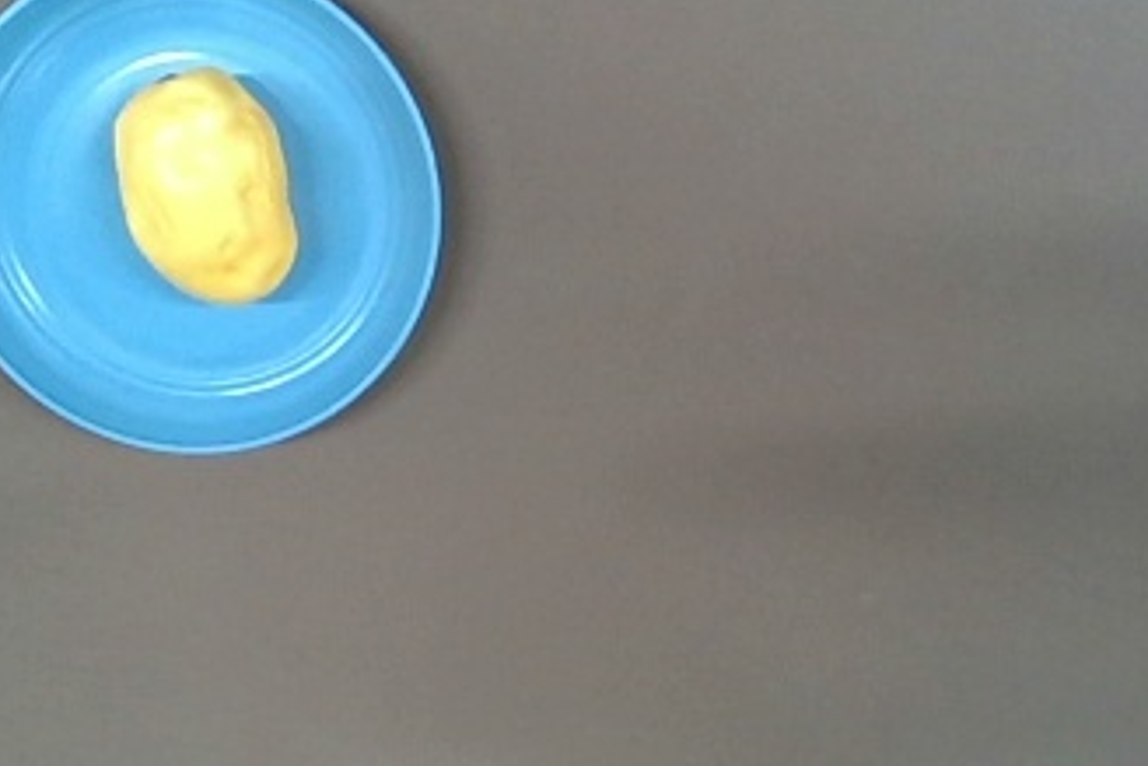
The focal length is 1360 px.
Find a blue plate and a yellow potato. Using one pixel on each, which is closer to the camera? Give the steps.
Blue plate: at (152, 369), depth ≈ 55.6 cm
Yellow potato: at (197, 141), depth ≈ 49.1 cm
Compare the depths: 49.1 < 55.6
Closer: yellow potato
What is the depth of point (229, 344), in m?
0.554
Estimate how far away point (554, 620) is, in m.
0.594
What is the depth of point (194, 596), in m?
0.592
